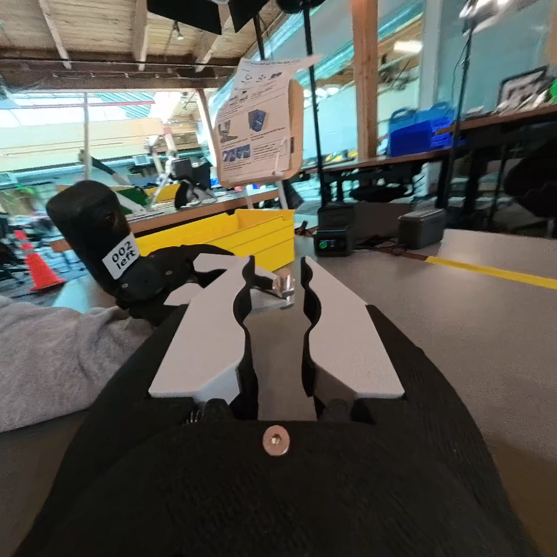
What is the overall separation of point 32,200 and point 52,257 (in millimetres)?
1599

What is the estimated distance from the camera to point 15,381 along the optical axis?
0.216 m

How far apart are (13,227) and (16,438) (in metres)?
5.292

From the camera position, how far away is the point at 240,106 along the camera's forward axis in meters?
0.686

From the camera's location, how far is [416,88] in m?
3.399

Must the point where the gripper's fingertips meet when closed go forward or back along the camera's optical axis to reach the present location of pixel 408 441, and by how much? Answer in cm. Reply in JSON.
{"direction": "back", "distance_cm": 10.0}

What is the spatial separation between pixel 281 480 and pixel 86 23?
616.6cm

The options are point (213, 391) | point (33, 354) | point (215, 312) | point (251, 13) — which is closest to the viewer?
point (213, 391)

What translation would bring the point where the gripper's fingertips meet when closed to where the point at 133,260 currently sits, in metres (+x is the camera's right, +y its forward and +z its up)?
(-0.145, 0.081, 0.005)

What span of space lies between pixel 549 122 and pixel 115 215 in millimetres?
1759

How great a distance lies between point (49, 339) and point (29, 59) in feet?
20.462

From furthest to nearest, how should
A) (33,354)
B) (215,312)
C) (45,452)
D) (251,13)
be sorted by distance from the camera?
(251,13), (33,354), (45,452), (215,312)

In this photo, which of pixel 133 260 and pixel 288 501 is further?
pixel 133 260

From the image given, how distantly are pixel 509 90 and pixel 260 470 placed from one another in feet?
9.040

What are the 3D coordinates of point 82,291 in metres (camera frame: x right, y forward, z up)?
(-0.460, 0.550, -0.032)

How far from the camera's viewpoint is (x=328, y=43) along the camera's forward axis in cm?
382.4

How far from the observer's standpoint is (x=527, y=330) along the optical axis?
22.3cm

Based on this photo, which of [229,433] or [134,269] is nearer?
[229,433]

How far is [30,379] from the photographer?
21.8cm

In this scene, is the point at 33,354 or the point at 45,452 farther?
the point at 33,354

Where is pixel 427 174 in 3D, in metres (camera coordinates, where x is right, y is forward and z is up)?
(2.152, 3.383, 1.510)

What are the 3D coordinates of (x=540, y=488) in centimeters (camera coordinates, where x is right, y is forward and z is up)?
(14.2, 12.7, -11.4)

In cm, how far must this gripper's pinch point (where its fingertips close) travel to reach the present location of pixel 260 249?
26.6

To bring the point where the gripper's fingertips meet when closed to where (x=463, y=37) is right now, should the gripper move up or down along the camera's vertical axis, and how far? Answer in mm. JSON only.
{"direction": "up", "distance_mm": 2774}

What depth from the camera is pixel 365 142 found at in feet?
8.559

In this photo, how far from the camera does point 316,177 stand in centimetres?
472.1

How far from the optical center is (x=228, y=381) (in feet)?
0.226
